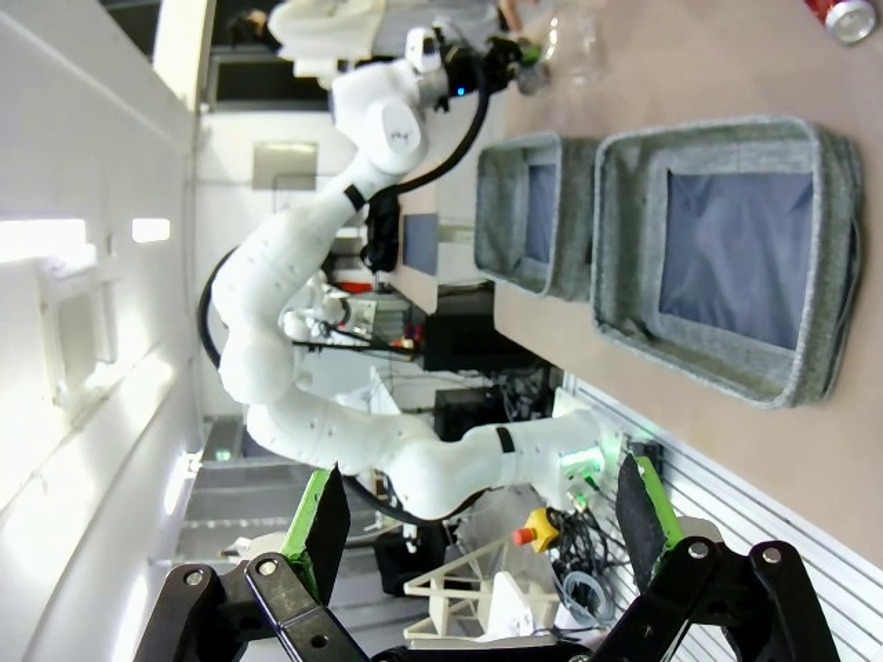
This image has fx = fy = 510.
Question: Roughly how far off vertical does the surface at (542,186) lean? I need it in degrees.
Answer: 88 degrees

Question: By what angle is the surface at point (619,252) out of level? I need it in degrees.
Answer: 89 degrees

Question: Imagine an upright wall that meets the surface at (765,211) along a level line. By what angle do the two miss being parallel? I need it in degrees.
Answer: 90 degrees

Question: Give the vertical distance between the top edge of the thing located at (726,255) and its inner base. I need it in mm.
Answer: 73 mm

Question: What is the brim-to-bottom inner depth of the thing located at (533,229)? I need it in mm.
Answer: 81 mm

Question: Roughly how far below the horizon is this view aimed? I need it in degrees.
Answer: 16 degrees

